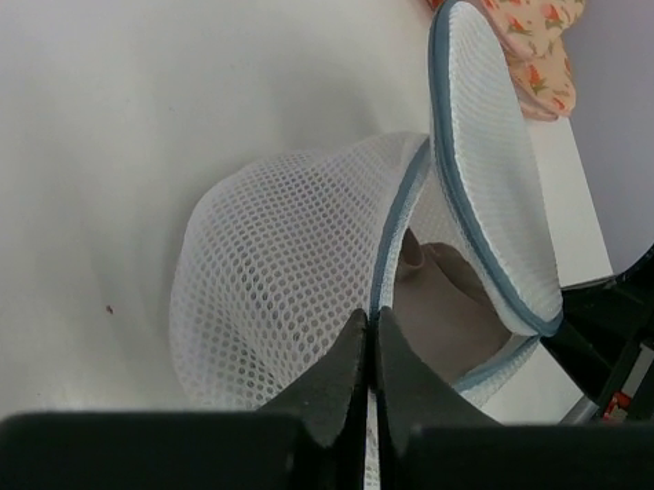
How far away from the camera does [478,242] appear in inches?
7.16

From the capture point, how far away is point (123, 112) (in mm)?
255

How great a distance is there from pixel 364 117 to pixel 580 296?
183 mm

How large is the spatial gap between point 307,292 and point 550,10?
0.442 metres

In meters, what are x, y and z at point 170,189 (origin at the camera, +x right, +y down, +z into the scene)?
(-0.073, -0.026, 0.262)

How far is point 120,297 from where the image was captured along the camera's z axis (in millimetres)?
236

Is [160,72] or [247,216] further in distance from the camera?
[160,72]

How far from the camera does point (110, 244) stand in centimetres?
23.9

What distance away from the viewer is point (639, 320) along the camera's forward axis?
234mm

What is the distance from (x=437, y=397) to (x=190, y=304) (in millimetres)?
160

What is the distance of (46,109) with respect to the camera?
0.765 ft

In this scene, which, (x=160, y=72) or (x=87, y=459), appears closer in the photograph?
(x=87, y=459)

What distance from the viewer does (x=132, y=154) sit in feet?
0.833

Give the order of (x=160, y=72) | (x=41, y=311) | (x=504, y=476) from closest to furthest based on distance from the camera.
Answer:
(x=504, y=476) < (x=41, y=311) < (x=160, y=72)

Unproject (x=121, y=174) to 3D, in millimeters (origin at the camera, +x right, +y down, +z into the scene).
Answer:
(-91, -31, 248)

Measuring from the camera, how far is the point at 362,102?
36.8 cm

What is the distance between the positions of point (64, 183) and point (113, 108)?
0.044 meters

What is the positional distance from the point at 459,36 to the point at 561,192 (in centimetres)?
40.4

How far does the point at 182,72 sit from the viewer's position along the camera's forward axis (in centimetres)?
27.9

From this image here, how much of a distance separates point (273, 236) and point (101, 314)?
0.263 ft

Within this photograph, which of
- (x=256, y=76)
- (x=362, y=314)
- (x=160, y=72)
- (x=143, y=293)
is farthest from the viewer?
(x=256, y=76)

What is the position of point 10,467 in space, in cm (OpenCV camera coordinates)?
(-2.0, 1.4, 3.5)

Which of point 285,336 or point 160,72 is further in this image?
point 160,72
